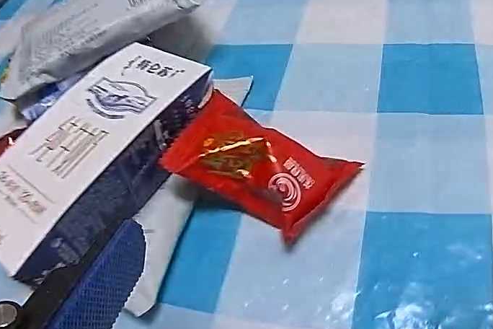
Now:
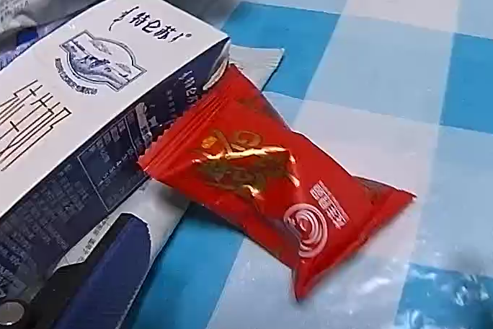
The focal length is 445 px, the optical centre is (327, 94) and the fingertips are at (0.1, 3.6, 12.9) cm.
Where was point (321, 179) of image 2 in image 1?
[291, 156]
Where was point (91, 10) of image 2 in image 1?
[104, 63]
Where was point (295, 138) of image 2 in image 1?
[269, 131]
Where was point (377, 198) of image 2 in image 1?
[335, 168]
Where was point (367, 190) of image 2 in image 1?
[328, 164]
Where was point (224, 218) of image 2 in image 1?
[226, 197]
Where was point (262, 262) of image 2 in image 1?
[258, 228]
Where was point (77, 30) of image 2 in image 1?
[97, 78]
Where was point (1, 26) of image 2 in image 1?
[28, 84]
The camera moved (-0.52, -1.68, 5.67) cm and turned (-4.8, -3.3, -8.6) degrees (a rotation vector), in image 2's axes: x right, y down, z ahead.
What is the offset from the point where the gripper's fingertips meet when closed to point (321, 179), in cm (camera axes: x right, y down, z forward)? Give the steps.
In image 1: (291, 156)
Lens distortion: small
Corrected for the turn = (291, 156) rotated by (4.8, 3.3, 8.6) degrees = (311, 114)
Shift in y = 114 - 179 = -65 px
Pixels from centre = 114 - 94 = 20 px
Depth = (focal length × move down - pixels from centre × move ahead) / shift = (445 × (-1.68) - 20 × 5.67) / (-65) = (-747.6 - 113.4) / (-65) = -861 / (-65) = 13.2 cm
Right of the camera = (x - centre x) × depth / focal length = (321 - 327) × 13.2 / 445 = -0.2 cm
Down from the camera = (y - centre y) × depth / focal length = (179 - 94) × 13.2 / 445 = 2.5 cm
From the fingertips = (right, down, depth) - fingertips = (-0.2, 2.5, 13.2) - (0.1, 3.6, 12.9) = (-0.3, -1.1, 0.3) cm
Between the fingers? maybe
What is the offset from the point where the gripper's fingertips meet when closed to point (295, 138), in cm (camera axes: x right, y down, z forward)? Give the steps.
In image 1: (269, 131)
Lens distortion: small
Corrected for the turn = (269, 131) rotated by (4.8, 3.3, 8.6) degrees = (293, 87)
Shift in y = 87 - 138 = -51 px
Pixels from centre = 87 - 94 = -7 px
Depth = (focal length × move down - pixels from centre × move ahead) / shift = (445 × (-1.68) - (-7) × 5.67) / (-51) = (-747.6 - (-39.69)) / (-51) = -707.91 / (-51) = 13.9 cm
Right of the camera = (x - centre x) × depth / focal length = (295 - 327) × 13.9 / 445 = -1.0 cm
Down from the camera = (y - centre y) × depth / focal length = (138 - 94) × 13.9 / 445 = 1.4 cm
From the fingertips = (right, down, depth) - fingertips = (-1.0, 1.4, 13.9) - (0.1, 3.6, 12.9) = (-1.1, -2.2, 1.0) cm
Between the fingers? no
